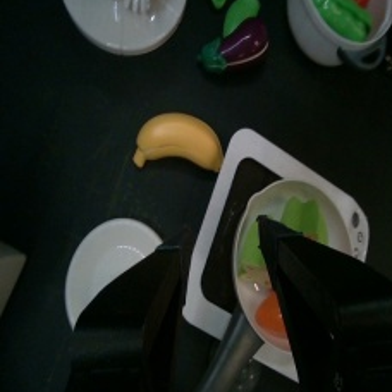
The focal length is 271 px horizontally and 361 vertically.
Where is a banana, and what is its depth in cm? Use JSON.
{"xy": [179, 136], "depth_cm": 26.1}
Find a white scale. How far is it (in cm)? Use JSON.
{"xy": [239, 184], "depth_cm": 26.5}
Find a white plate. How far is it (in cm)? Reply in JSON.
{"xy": [121, 4], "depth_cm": 27.6}
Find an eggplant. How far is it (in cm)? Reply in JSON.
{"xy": [239, 47], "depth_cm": 27.8}
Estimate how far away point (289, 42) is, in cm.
31.6
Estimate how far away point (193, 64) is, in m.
0.296
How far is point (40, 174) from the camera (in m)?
0.262
